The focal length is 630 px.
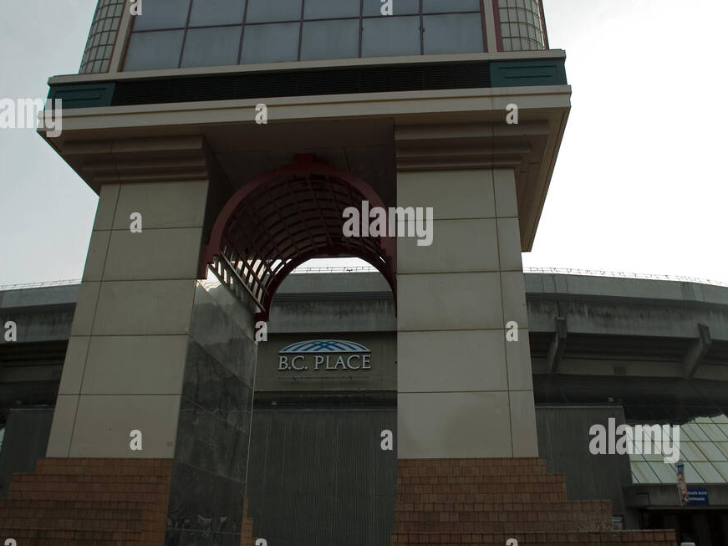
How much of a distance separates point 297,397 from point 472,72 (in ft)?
111

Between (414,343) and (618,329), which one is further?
(618,329)

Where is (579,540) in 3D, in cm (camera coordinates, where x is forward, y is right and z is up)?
(987, 341, -422)

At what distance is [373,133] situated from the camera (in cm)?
1450

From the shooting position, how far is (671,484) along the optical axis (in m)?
38.7

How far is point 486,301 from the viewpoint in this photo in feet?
42.3

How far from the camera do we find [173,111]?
1435 cm

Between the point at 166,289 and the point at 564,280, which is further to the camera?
the point at 564,280

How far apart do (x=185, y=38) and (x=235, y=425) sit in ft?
32.8

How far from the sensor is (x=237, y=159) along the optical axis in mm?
15615

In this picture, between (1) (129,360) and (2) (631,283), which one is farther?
(2) (631,283)

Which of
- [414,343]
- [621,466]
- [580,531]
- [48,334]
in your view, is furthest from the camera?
[48,334]

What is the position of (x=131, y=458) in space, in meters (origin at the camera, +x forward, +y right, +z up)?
(12.54, -4.53, -3.62)

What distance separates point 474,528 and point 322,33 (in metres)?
11.7

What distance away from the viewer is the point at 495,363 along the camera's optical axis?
12.3 meters

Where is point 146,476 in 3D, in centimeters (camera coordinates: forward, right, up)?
(1229, -415, -388)

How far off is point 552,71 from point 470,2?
10.3 feet

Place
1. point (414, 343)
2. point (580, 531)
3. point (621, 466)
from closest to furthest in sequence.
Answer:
point (580, 531)
point (414, 343)
point (621, 466)

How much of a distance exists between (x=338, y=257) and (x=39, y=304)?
37071 mm

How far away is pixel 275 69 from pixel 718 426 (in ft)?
143

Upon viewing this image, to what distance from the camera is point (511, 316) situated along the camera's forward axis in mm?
12646

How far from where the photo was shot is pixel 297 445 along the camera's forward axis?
39.9m

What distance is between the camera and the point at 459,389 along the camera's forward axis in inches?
481
